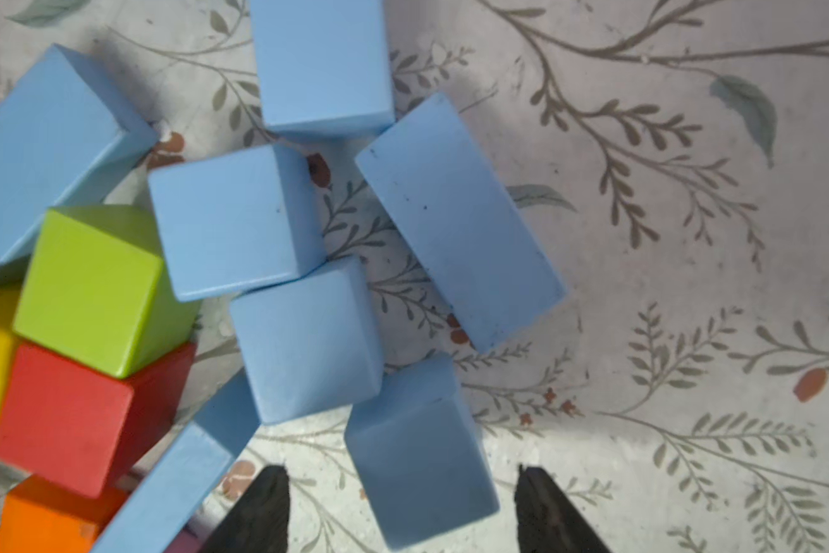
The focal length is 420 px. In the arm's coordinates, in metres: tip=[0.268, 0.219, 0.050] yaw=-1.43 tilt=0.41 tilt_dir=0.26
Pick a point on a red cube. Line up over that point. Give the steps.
Red cube: pixel (76, 412)
Spot straight below the gripper: (408, 469)
Gap right in the image ≈ -0.081 m
Gap up in the image ≈ 0.012 m
Image right, in the arm's axes = (cos(yaw), sin(yaw)) = (cos(-1.43), sin(-1.43)) = (0.140, -0.990)
Image up, in the arm's axes = (-sin(yaw), cos(yaw)) = (0.990, 0.140)
Move = gap right * image right + gap up * image up = -0.081 * (0.140, -0.990) + 0.012 * (0.990, 0.140) = (0.001, 0.082) m
Goal = tip + move = (0.268, 0.219) + (0.001, 0.082) = (0.269, 0.301) m
Distance to move = sqrt(0.001^2 + 0.082^2) = 0.082 m
Already lined up (within 0.02 m)? 0.082 >= 0.02, so no
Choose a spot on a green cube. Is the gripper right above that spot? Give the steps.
Green cube: pixel (97, 286)
Spot straight below the gripper: (408, 469)
Gap right in the image ≈ -0.074 m
Gap up in the image ≈ 0.042 m
Image right, in the arm's axes = (cos(yaw), sin(yaw)) = (cos(-1.43), sin(-1.43)) = (0.140, -0.990)
Image up, in the arm's axes = (-sin(yaw), cos(yaw)) = (0.990, 0.140)
Move = gap right * image right + gap up * image up = -0.074 * (0.140, -0.990) + 0.042 * (0.990, 0.140) = (0.031, 0.079) m
Goal = tip + move = (0.268, 0.219) + (0.031, 0.079) = (0.299, 0.298) m
Distance to move = sqrt(0.031^2 + 0.079^2) = 0.085 m
Lined up (within 0.02 m)? 0.085 >= 0.02, so no
